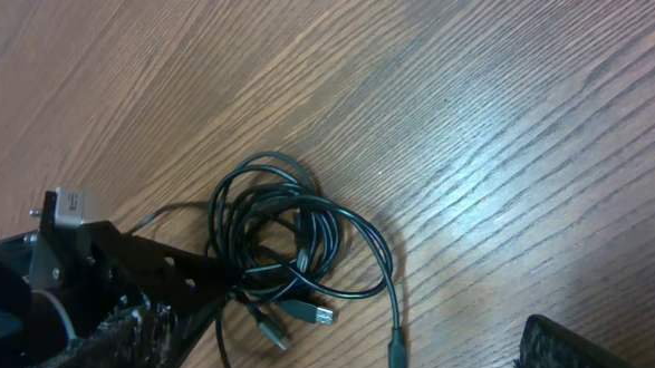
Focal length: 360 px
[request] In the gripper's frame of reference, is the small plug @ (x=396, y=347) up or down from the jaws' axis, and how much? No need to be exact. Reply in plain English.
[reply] To bring the jaws onto the small plug @ (x=396, y=347) vertically in the wrist view, the gripper should travel 12 cm down.
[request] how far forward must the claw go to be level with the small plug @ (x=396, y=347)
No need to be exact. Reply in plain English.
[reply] To be level with the small plug @ (x=396, y=347), the gripper must still advance 11 cm.
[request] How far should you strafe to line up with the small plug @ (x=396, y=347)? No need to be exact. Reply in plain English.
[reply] The left/right displacement of the small plug @ (x=396, y=347) relative to the tool tip is 3 cm to the right.
